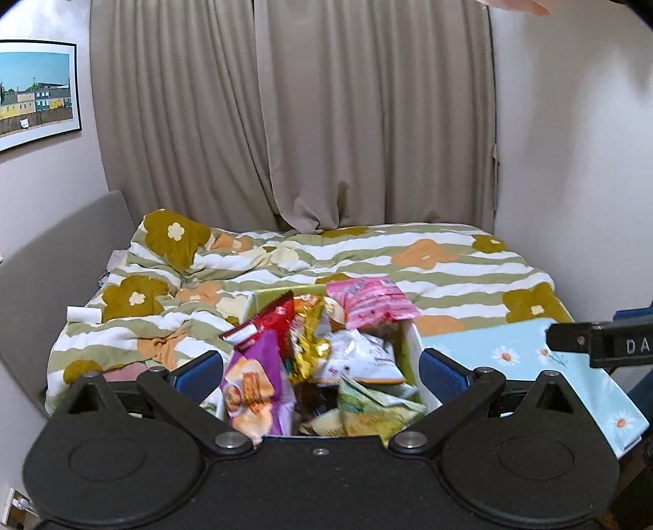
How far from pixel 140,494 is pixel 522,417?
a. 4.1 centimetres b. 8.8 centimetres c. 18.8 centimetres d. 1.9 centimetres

b.

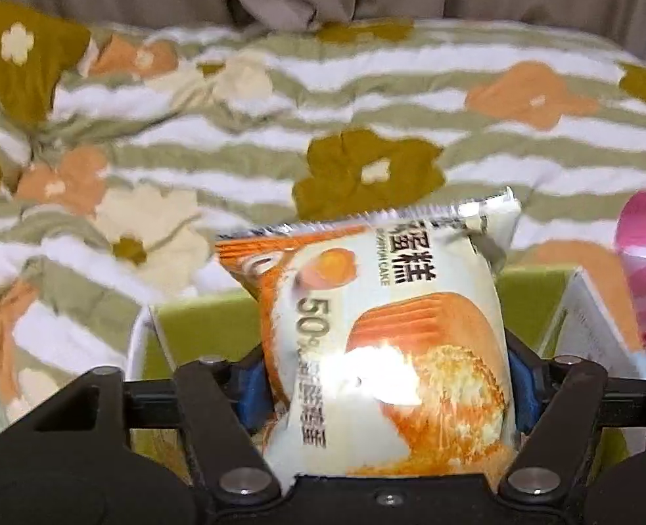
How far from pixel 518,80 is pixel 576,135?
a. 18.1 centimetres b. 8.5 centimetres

a.

